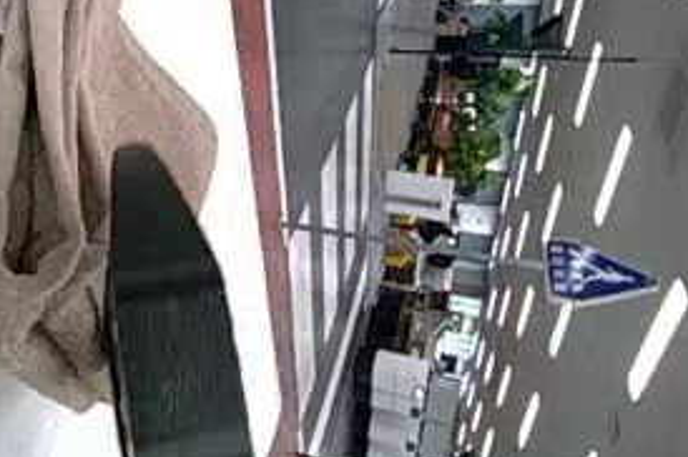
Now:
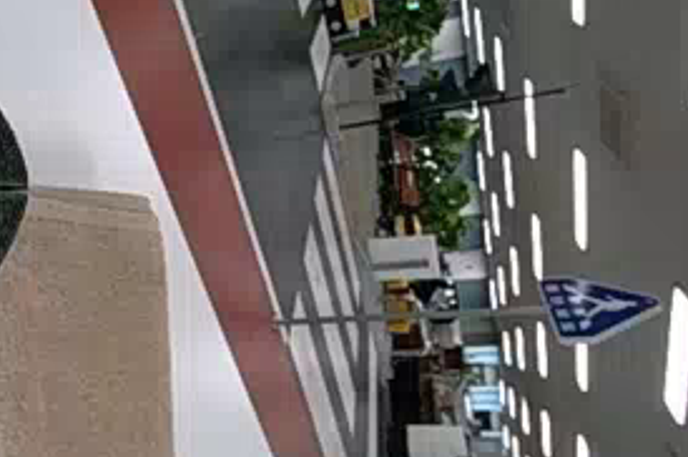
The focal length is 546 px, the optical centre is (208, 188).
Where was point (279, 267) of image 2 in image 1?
[296, 174]
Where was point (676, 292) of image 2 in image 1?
[677, 282]
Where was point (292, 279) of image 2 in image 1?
[305, 188]
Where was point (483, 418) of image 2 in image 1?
[449, 361]
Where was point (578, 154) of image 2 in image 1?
[626, 131]
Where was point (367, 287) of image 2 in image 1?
[375, 214]
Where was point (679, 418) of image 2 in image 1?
[634, 395]
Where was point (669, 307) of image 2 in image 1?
[665, 293]
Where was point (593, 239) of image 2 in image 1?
[611, 218]
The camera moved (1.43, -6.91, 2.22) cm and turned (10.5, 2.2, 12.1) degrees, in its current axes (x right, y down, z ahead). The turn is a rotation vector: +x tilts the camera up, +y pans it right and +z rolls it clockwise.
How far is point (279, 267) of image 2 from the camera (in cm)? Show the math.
Match in image 1: (296, 174)
Lens distortion: small
With the camera's turn undone = (296, 174) rotated by (-10.5, -2.2, -12.1) degrees = (281, 258)
Parallax in y = 258 - 267 = -9 px, too small to triangulate
Depth: about 393.4 cm
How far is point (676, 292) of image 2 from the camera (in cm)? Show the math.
Match in image 1: (677, 282)
Lens distortion: too large to triangulate
Depth: about 401.2 cm
